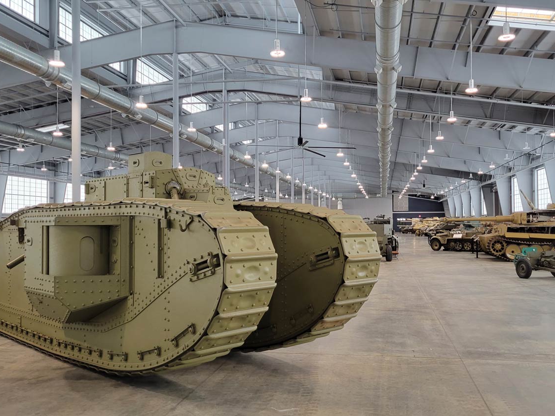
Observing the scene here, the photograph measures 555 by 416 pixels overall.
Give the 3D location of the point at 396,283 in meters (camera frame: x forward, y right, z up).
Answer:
(14.96, 3.73, -2.37)

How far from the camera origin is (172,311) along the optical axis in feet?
17.3

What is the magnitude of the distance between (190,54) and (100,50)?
5.66 m

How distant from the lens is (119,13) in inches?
765

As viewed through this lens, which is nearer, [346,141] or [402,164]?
[346,141]

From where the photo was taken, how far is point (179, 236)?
5.25m

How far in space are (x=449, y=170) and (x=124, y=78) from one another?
3433cm

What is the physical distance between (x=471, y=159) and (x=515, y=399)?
103 feet

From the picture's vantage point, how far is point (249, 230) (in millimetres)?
4977

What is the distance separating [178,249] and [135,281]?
0.91m

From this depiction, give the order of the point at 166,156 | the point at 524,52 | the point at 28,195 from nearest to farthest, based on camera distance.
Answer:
the point at 166,156 < the point at 524,52 < the point at 28,195

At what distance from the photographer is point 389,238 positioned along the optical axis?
2648 centimetres

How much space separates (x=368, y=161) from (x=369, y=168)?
3.40 meters

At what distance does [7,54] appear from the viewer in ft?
44.6

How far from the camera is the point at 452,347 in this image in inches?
288

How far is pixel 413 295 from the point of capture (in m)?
12.4

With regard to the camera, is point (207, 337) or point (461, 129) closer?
point (207, 337)

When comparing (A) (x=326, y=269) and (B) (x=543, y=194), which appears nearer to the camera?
(A) (x=326, y=269)

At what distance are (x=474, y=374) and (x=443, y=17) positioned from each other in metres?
12.2

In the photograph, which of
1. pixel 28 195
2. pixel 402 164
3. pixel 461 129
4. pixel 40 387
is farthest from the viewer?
pixel 402 164

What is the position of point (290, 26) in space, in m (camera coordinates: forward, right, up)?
(19.56, 0.53, 7.37)

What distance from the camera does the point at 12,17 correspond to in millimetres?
16353

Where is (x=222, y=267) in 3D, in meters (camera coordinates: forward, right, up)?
(4.63, -0.53, -0.57)
